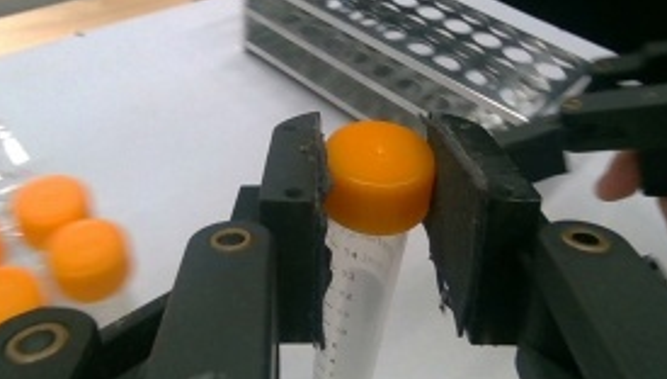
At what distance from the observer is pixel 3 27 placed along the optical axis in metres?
0.455

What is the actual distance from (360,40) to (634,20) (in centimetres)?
87.2

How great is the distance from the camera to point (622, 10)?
3.324 ft

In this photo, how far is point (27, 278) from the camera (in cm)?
12.9

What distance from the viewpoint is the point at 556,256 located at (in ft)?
0.230

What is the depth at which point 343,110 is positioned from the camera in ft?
1.294

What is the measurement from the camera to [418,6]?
37.4 centimetres

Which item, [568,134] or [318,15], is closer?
[568,134]

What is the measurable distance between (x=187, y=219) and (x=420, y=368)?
150mm

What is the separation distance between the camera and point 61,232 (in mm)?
140

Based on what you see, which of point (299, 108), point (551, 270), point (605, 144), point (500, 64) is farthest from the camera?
point (299, 108)

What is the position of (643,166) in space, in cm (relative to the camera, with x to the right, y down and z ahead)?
(11.8, -0.9, 20.3)

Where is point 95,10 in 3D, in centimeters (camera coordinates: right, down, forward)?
(-23.2, -17.4, 49.5)

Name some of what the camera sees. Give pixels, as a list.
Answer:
- orange cap (379, 178)

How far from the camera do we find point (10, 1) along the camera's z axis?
5.700ft

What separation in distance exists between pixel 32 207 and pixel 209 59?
0.302 m

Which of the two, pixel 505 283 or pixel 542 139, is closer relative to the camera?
pixel 505 283

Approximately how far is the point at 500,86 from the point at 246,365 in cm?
29.0
